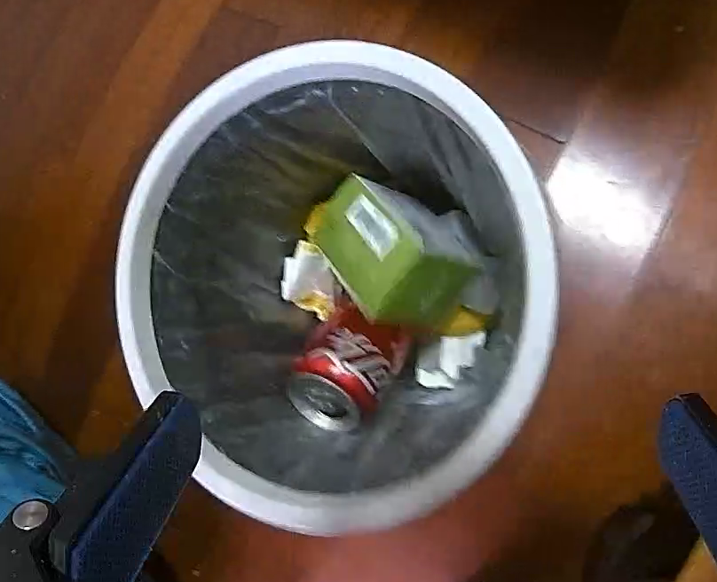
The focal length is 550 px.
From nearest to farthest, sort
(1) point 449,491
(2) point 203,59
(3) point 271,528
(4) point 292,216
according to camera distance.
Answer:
1. (1) point 449,491
2. (4) point 292,216
3. (3) point 271,528
4. (2) point 203,59

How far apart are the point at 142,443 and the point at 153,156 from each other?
24.5cm

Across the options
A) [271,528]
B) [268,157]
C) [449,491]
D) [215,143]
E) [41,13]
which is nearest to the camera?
[449,491]

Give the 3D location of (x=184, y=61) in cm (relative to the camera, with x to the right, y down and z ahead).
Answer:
(-24.0, -29.6, 65.6)

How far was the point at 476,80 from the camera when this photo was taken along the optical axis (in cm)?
51.4

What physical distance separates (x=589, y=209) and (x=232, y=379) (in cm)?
34.3

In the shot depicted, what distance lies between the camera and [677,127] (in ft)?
1.437

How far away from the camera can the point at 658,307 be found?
1.439 feet

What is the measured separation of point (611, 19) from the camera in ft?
1.524

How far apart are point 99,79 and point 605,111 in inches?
27.54

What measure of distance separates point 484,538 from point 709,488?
1.476 feet

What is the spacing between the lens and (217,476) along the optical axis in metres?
0.277

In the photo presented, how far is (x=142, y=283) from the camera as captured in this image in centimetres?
31.3

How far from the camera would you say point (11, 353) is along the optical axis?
2.450 ft

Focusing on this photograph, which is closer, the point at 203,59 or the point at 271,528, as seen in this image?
the point at 271,528

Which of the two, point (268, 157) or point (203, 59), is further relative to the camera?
point (203, 59)

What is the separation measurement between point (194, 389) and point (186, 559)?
1.348 feet

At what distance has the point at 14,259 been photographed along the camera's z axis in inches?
29.91

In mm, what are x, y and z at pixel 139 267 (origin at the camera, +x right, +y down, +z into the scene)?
(-132, -12, 310)

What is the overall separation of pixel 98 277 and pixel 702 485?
2.385 ft

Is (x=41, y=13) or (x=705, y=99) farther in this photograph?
(x=41, y=13)

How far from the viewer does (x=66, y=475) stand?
1.925 ft

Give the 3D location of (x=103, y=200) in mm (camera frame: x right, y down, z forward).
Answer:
(-354, -115, 687)
